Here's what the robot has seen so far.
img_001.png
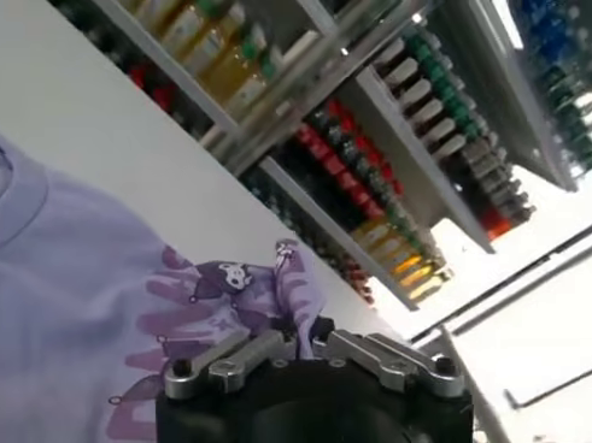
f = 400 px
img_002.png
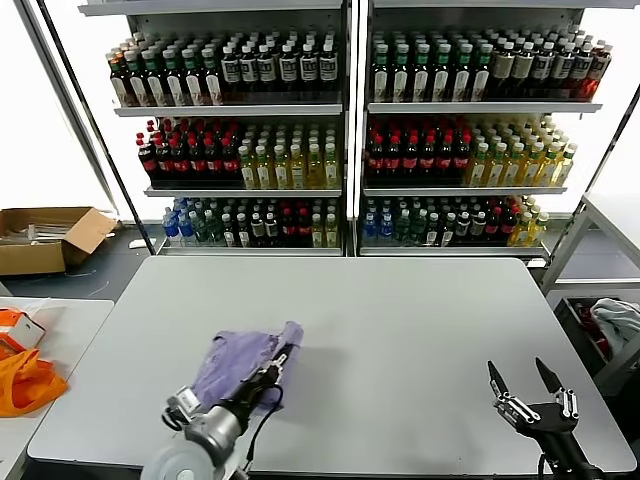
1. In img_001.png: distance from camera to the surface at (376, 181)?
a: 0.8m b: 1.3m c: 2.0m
b
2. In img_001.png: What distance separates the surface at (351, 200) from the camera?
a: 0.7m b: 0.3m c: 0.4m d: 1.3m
d
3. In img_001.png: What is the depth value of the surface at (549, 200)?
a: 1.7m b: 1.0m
a
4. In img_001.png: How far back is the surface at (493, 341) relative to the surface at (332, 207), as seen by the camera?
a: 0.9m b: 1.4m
b
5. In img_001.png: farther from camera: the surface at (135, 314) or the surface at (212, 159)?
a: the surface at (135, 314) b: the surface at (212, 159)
b
